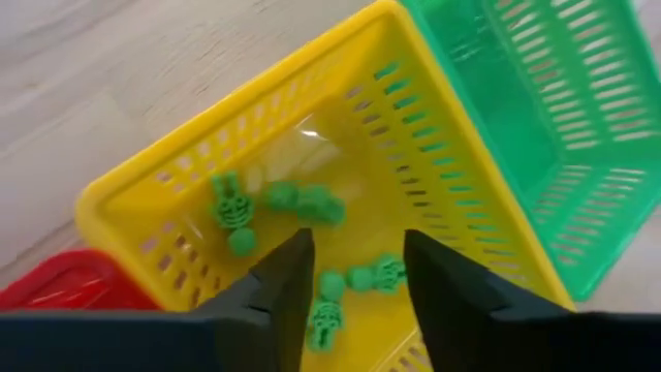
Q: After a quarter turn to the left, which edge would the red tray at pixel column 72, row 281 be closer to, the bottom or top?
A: Bottom
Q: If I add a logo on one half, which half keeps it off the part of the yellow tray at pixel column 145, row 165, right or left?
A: Right
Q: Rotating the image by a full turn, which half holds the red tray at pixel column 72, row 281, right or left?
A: Left
